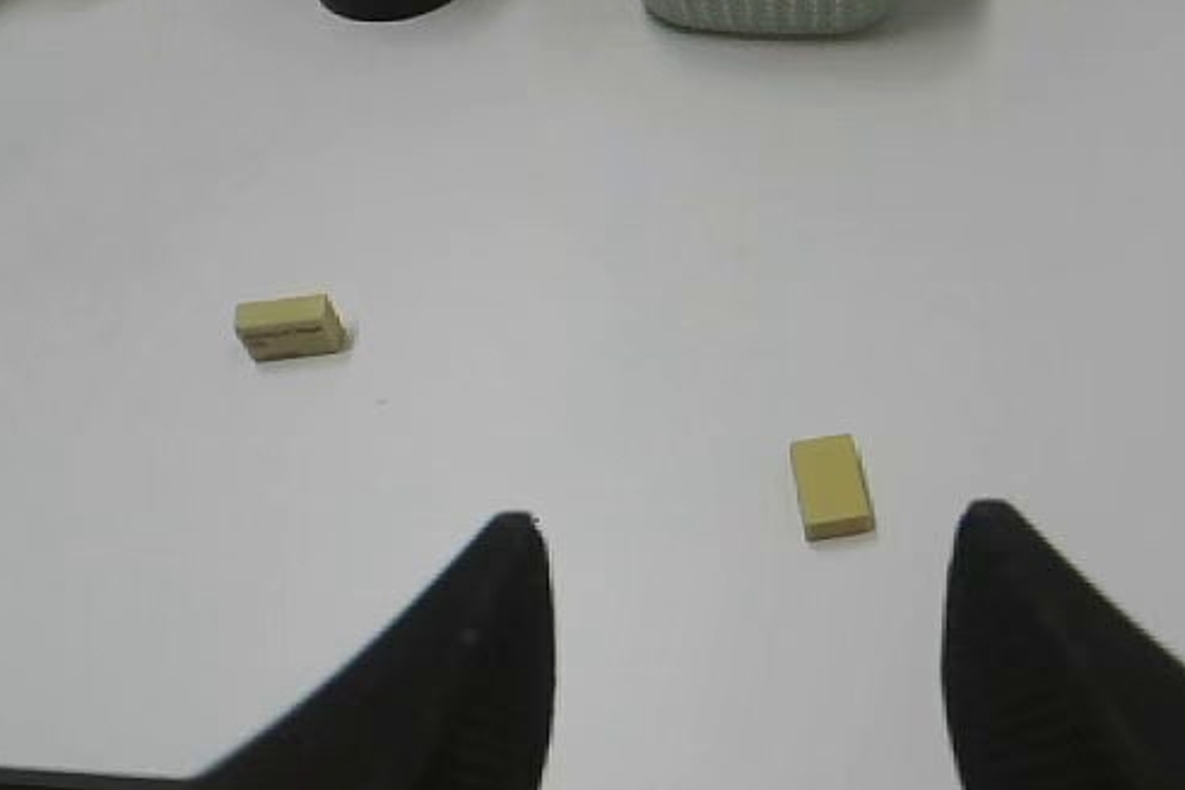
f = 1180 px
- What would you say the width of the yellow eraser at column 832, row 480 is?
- Around 2 cm, I'd say.
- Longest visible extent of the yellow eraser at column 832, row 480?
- Roughly 3 cm.
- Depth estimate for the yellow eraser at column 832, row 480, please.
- Its depth is about 37 cm.
